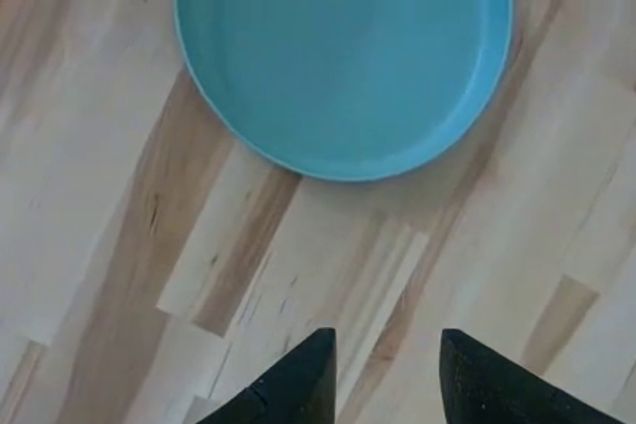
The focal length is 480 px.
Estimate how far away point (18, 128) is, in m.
0.261
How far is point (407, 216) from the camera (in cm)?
29.9
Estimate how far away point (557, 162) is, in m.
0.308
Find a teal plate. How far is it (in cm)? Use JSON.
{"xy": [347, 81], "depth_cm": 28.1}
